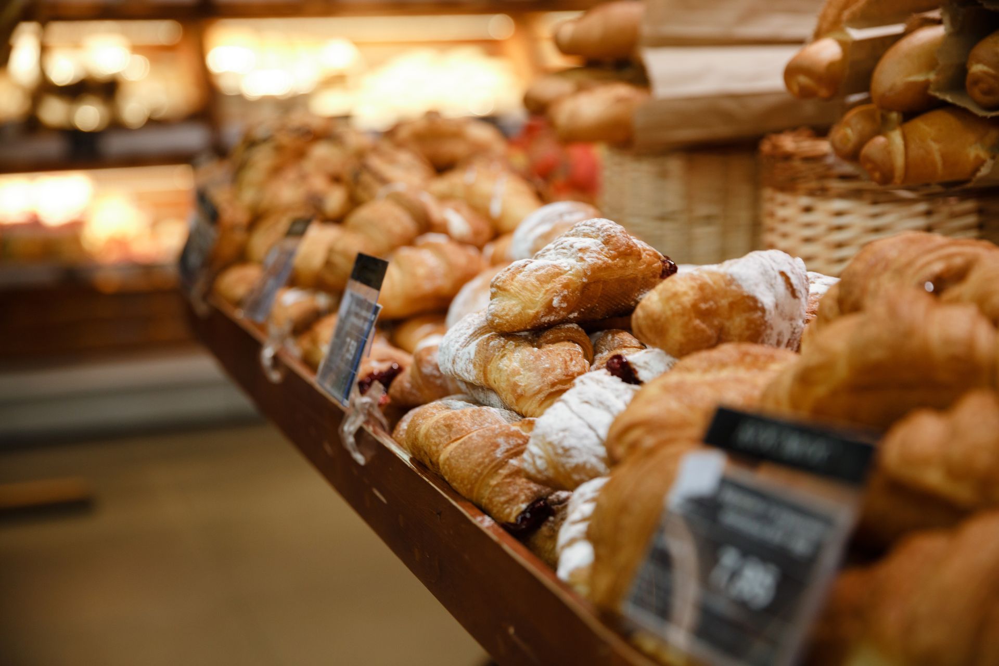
nearer the camera? the jam-filled pastry at (694, 396) or the price tag at (351, 329) -> jam-filled pastry
Depth check: which is nearer the camera, the wicker basket at (687, 200) or point (880, 214)? -> point (880, 214)
So how far away from us is the black price label at (794, 444) in this picture? Give it in millimetres. -> 554
quick q: point (860, 335) under 400 mm from the cam? (Y/N) -> N
how far between the black price label at (794, 444) and the wicker basket at (687, 200)
Give it in millimetres. -> 840
Depth to point (366, 400), please. Give it in millimetres. -> 951
Does point (992, 430) fall at a range of less than 400 mm from the camera? (Y/N) -> N
Distance from the jam-filled pastry at (694, 396) to the price tag at (351, 329)? Give it in millimetres. -> 388
